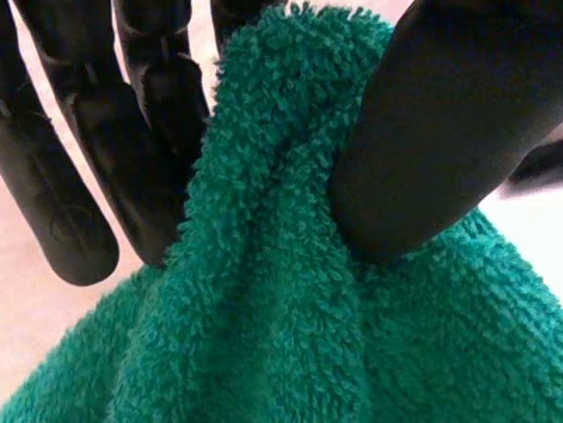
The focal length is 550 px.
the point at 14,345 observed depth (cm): 52.8
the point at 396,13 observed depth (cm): 96.9
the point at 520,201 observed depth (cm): 63.6
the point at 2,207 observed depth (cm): 55.1
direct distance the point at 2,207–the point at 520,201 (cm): 55.8
